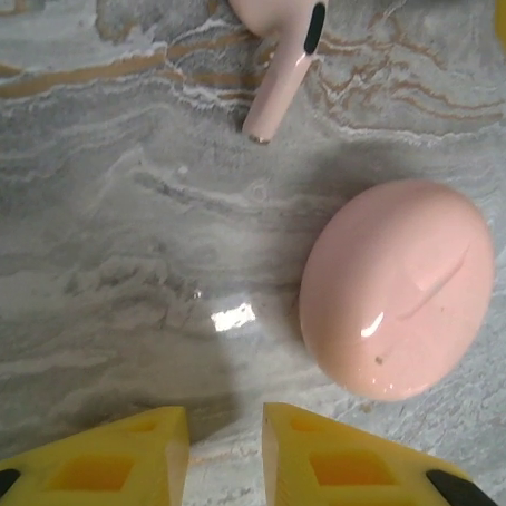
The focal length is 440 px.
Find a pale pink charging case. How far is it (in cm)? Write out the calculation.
Location: (396, 284)
Edge pixels: (361, 395), (431, 183)
Size in pixels = sqrt((431 - 361)^2 + (395 - 183)^2) = 223 px
Real size ≈ 4.7 cm
Distance from the camera = focal length * real size / size in pixels = 440 * 4.7 / 223 = 9.3 cm
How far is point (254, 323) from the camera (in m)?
0.095
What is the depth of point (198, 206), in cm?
8.3
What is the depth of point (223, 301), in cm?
9.0
